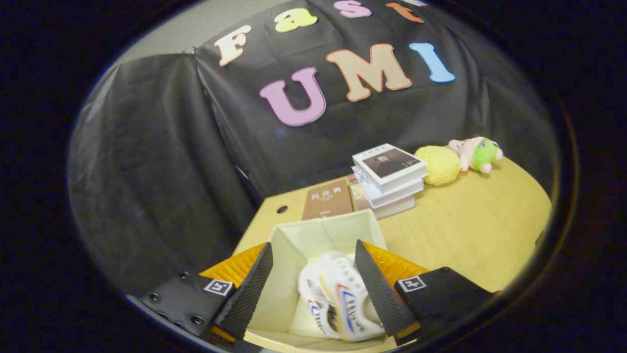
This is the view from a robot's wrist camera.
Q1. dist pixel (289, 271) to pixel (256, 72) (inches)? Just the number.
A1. 39.2

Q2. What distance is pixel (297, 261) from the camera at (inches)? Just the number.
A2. 12.6

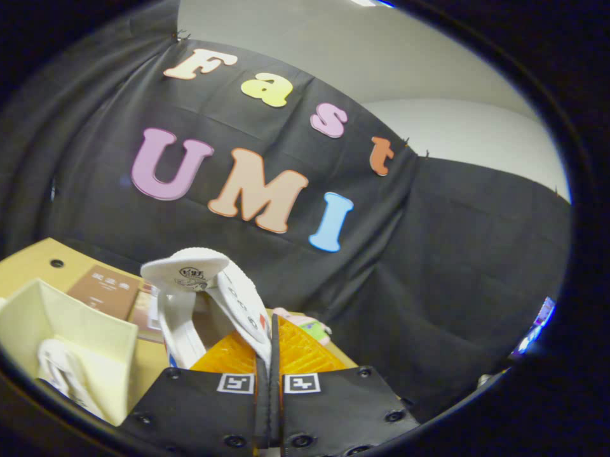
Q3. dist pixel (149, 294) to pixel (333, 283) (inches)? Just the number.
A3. 35.0

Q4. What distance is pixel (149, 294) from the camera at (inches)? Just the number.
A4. 16.1

